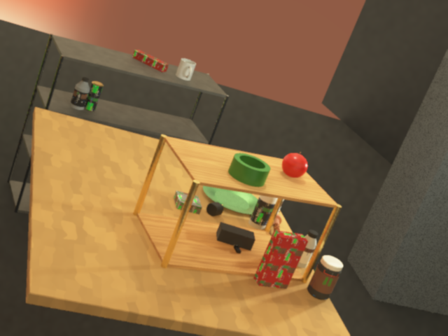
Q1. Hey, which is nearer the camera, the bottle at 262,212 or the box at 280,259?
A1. the box

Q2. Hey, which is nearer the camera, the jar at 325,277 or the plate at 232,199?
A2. the jar

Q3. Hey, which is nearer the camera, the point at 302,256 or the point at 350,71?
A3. the point at 302,256

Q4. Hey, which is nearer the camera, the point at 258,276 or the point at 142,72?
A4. the point at 258,276

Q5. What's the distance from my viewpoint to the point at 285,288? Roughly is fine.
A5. 223 centimeters

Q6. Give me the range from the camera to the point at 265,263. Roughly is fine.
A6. 217 centimeters

